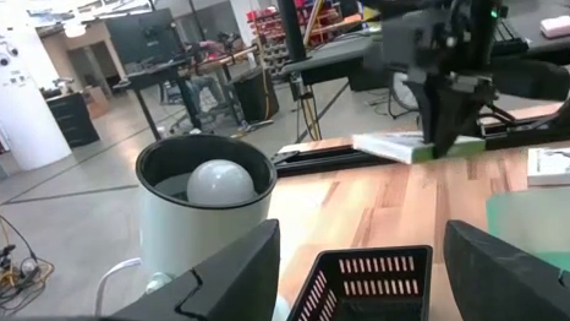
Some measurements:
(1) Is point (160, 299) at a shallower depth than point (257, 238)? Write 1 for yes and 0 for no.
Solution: 1
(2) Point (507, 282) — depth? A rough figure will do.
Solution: Its depth is about 71mm.
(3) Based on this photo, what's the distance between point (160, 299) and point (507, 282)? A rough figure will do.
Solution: 62mm
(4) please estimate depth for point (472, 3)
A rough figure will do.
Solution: About 299mm.
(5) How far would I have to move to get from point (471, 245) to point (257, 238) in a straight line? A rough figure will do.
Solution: Best guess: 49mm.
